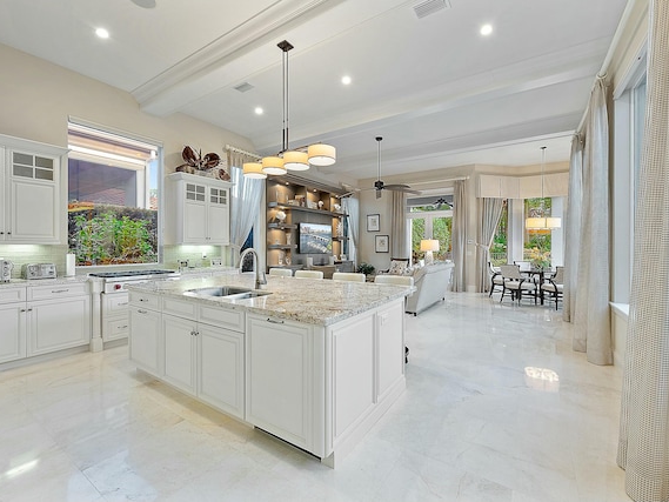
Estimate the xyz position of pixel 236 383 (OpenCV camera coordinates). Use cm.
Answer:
(-64, 88, 216)

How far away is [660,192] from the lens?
1589 millimetres

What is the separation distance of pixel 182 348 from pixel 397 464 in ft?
5.80

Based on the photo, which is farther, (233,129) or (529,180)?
(529,180)

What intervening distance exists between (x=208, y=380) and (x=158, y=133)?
4204 millimetres

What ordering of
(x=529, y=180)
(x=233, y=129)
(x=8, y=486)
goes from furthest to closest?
(x=529, y=180) → (x=233, y=129) → (x=8, y=486)

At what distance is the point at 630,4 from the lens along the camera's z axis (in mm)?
2644

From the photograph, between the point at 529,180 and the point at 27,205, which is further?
the point at 529,180

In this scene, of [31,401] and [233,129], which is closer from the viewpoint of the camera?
[31,401]

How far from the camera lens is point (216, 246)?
595cm

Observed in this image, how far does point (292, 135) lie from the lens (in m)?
5.94

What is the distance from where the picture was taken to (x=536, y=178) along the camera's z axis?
8.23 m

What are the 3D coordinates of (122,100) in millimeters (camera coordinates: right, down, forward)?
(-2956, -2108, 4611)

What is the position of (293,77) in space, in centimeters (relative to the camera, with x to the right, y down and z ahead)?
(-52, -221, 411)

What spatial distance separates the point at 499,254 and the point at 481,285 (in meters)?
1.04

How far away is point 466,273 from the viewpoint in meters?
8.66

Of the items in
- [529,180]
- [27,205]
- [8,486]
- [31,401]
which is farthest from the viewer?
[529,180]

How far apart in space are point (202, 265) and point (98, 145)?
88.9 inches

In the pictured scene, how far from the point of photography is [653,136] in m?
1.63

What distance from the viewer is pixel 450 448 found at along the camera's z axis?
2007 mm

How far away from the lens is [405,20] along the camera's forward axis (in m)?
3.05

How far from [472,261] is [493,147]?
329 centimetres

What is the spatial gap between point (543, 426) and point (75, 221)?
18.1 feet
